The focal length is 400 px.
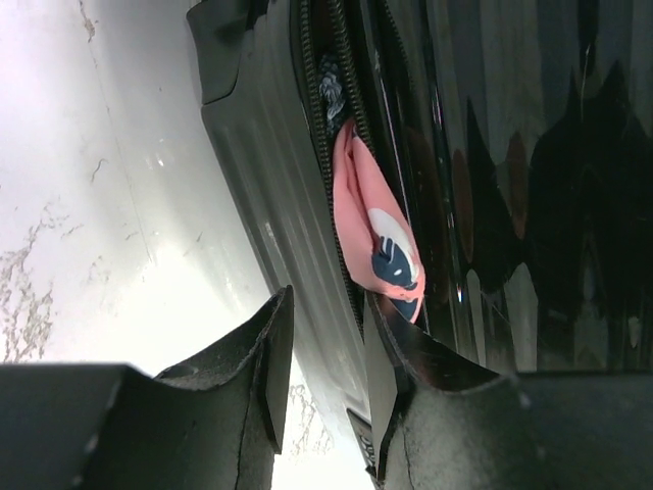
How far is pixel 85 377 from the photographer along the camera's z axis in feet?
0.112

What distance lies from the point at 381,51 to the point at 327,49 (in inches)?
0.68

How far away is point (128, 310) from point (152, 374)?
40mm

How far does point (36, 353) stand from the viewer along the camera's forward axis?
0.186m

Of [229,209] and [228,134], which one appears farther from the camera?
[229,209]

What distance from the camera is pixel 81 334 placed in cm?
19.7

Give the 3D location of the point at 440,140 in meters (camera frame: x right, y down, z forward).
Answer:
(0.033, -0.032, 0.122)

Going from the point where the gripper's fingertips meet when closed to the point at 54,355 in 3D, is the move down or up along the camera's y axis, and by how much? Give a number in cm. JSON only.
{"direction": "down", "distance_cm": 3.4}

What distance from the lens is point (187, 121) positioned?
0.217 m

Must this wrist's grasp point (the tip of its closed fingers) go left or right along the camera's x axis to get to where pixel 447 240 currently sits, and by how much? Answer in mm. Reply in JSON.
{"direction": "right", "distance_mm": 39}

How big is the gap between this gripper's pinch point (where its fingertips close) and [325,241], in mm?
22

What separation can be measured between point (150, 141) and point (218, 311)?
0.104m

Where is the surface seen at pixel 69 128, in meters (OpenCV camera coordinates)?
(-0.121, -0.055, 0.183)

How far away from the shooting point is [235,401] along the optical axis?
0.203ft

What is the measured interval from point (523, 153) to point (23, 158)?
0.200 metres

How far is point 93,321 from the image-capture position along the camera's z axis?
19.9cm

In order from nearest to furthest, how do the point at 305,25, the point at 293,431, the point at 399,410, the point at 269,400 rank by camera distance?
the point at 399,410 < the point at 269,400 < the point at 305,25 < the point at 293,431

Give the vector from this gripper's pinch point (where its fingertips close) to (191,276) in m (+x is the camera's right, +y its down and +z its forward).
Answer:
(-0.079, -0.002, 0.080)

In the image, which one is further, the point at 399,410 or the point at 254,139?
the point at 254,139

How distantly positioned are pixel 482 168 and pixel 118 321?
19.0 cm

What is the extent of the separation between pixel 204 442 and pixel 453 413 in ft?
0.110

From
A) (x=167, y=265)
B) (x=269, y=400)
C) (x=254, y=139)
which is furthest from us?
(x=167, y=265)

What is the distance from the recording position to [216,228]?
9.25 inches

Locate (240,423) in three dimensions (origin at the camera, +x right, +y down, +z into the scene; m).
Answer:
(-0.015, 0.029, 0.065)

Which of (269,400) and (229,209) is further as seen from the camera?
(229,209)

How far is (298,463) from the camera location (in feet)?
0.978

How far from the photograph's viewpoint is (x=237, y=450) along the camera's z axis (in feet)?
0.210
